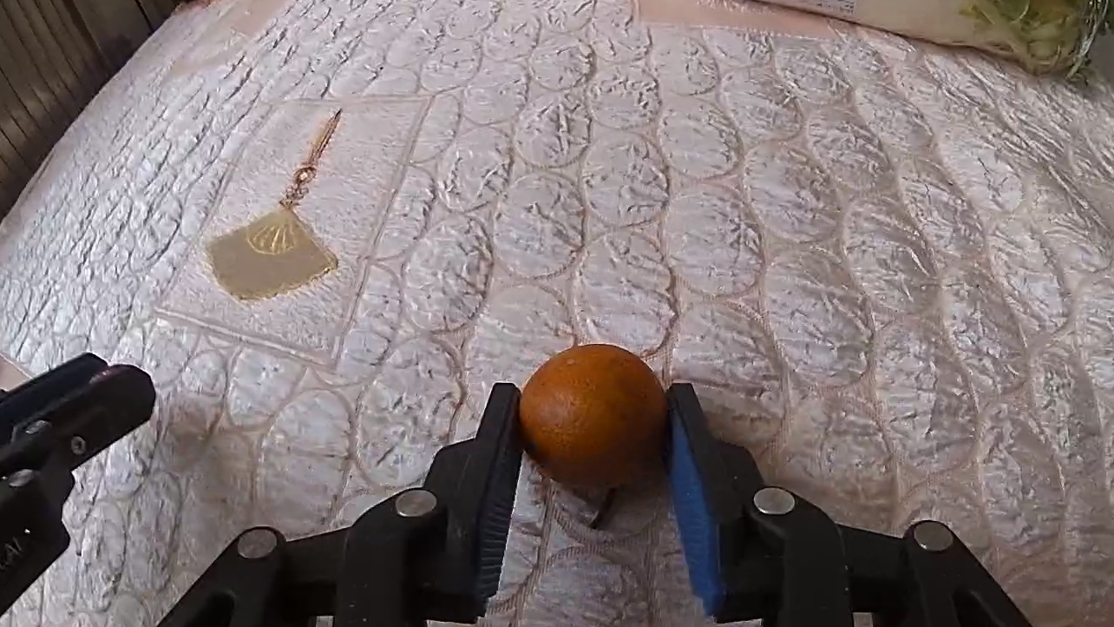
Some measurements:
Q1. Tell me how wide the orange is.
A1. 3.1 centimeters

